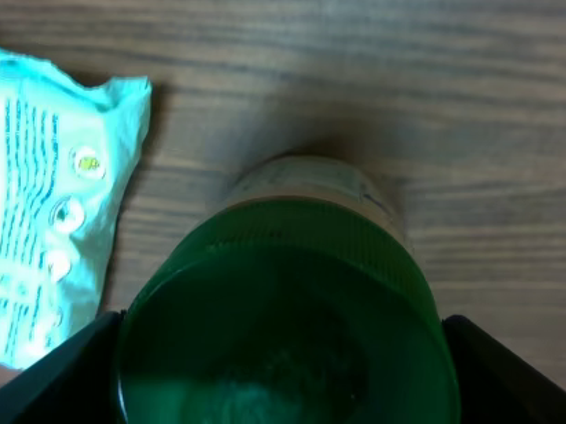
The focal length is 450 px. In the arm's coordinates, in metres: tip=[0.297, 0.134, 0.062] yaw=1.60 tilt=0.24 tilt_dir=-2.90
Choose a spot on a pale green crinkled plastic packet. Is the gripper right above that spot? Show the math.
Pale green crinkled plastic packet: at (15, 142)
Spot straight below the gripper: (288, 338)
Gap right in the picture ≈ -0.088 m
Gap up in the picture ≈ 0.036 m
Picture right, in the arm's axes = (cos(yaw), sin(yaw)) = (cos(1.60), sin(1.60)) = (-0.029, 1.000)
Picture up, in the arm's axes = (-sin(yaw), cos(yaw)) = (-1.000, -0.029)
Move = gap right × picture right + gap up × picture up = -0.088 × (-0.029, 1.000) + 0.036 × (-1.000, -0.029) = (-0.033, -0.089) m
Goal = tip + move = (0.297, 0.134) + (-0.033, -0.089) = (0.264, 0.045) m
Length of the move = √((-0.033)² + (-0.089)²) = 0.095 m
Lined up (within 0.02 m)? 0.095 ≥ 0.02, so no
